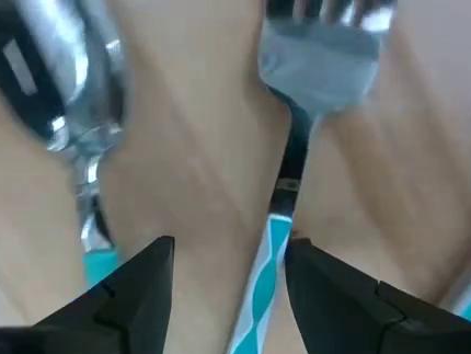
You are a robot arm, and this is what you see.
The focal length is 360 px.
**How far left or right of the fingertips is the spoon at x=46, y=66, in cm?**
Taken left-right from the claw, the spoon at x=46, y=66 is located 4.9 centimeters to the left.

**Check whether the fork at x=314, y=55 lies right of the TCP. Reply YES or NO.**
YES

